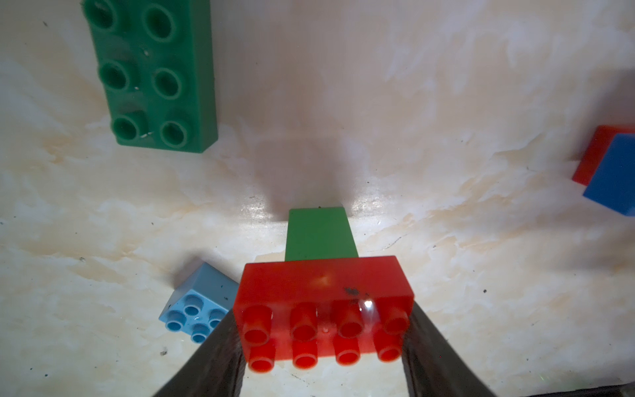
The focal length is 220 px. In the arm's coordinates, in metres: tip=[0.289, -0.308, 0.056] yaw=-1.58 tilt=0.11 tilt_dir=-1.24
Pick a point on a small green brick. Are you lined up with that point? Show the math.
Small green brick: at (320, 234)
Where the gripper would land: (311, 244)
Gap right in the picture ≈ 0.004 m
Gap up in the picture ≈ 0.024 m
Picture right, in the arm's axes = (cos(yaw), sin(yaw)) = (cos(-1.58), sin(-1.58)) = (-0.009, -1.000)
Picture up, in the arm's axes = (-sin(yaw), cos(yaw)) = (1.000, -0.009)
Move = gap right × picture right + gap up × picture up = 0.004 × (-0.009, -1.000) + 0.024 × (1.000, -0.009) = (0.024, -0.004) m
Target = tip + move = (0.289, -0.308) + (0.024, -0.004) = (0.313, -0.312) m
Distance to move = √(0.024² + (-0.004)²) = 0.024 m
Lined up (within 0.02 m)? 0.024 ≥ 0.02, so no
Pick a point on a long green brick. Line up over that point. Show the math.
Long green brick: at (154, 75)
Where the gripper would land: (311, 244)
Gap right in the picture ≈ -0.053 m
Gap up in the picture ≈ 0.088 m
Picture right, in the arm's axes = (cos(yaw), sin(yaw)) = (cos(-1.58), sin(-1.58)) = (-0.009, -1.000)
Picture up, in the arm's axes = (-sin(yaw), cos(yaw)) = (1.000, -0.009)
Move = gap right × picture right + gap up × picture up = -0.053 × (-0.009, -1.000) + 0.088 × (1.000, -0.009) = (0.088, 0.052) m
Target = tip + move = (0.289, -0.308) + (0.088, 0.052) = (0.377, -0.256) m
Distance to move = √(0.088² + 0.052²) = 0.102 m
Lined up already (within 0.02 m)? 0.102 ≥ 0.02, so no
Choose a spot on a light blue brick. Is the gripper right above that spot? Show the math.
Light blue brick: at (197, 303)
Where the gripper would land: (311, 244)
Gap right in the picture ≈ -0.064 m
Gap up in the picture ≈ -0.017 m
Picture right, in the arm's axes = (cos(yaw), sin(yaw)) = (cos(-1.58), sin(-1.58)) = (-0.009, -1.000)
Picture up, in the arm's axes = (-sin(yaw), cos(yaw)) = (1.000, -0.009)
Move = gap right × picture right + gap up × picture up = -0.064 × (-0.009, -1.000) + (-0.017) × (1.000, -0.009) = (-0.016, 0.064) m
Target = tip + move = (0.289, -0.308) + (-0.016, 0.064) = (0.273, -0.244) m
Distance to move = √((-0.016)² + 0.064²) = 0.066 m
Lined up (within 0.02 m)? 0.066 ≥ 0.02, so no
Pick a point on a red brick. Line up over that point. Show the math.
Red brick: at (323, 285)
Where the gripper would land: (311, 244)
Gap right in the picture ≈ 0.001 m
Gap up in the picture ≈ 0.032 m (measured in the arm's xy plane; from this camera angle, the point appears below the landing spot)
Picture right, in the arm's axes = (cos(yaw), sin(yaw)) = (cos(-1.58), sin(-1.58)) = (-0.009, -1.000)
Picture up, in the arm's axes = (-sin(yaw), cos(yaw)) = (1.000, -0.009)
Move = gap right × picture right + gap up × picture up = 0.001 × (-0.009, -1.000) + 0.032 × (1.000, -0.009) = (0.032, -0.001) m
Target = tip + move = (0.289, -0.308) + (0.032, -0.001) = (0.321, -0.309) m
Distance to move = √(0.032² + (-0.001)²) = 0.032 m
Lined up already (within 0.02 m)? 0.032 ≥ 0.02, so no
